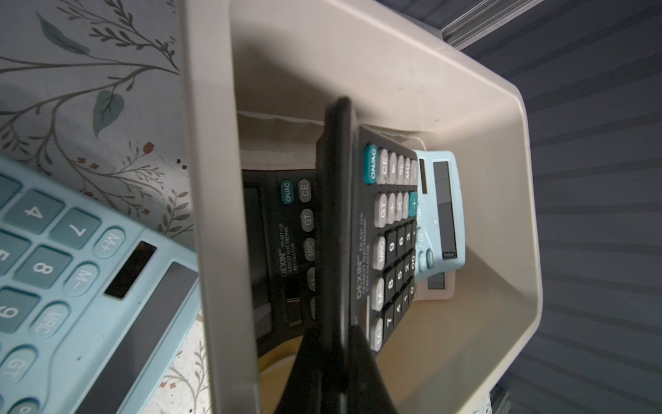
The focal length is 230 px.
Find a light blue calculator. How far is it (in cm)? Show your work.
Position in the image: (440, 214)
Endpoints: (440, 151), (440, 273)
Span in pixels = 273 - 151 = 122 px
Real span ~ 11.6 cm
Distance from the camera = focal length * real span / span in pixels = 230 * 11.6 / 122 = 21.9 cm
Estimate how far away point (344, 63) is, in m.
0.133
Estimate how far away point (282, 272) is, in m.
0.159
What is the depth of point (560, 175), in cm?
38.5
